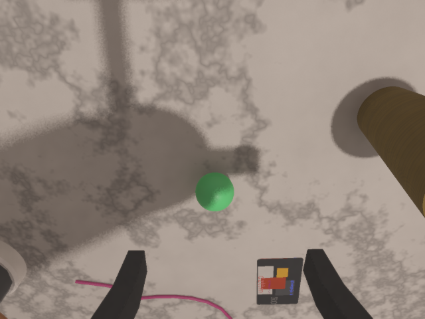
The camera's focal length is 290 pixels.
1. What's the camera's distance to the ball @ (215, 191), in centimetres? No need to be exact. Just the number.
26
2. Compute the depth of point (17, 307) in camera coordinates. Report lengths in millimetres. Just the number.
404
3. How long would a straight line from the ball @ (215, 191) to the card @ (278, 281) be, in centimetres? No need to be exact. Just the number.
18
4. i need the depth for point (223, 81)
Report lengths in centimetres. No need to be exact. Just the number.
25
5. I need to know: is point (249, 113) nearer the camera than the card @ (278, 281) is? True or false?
true
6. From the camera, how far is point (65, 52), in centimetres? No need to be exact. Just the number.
24
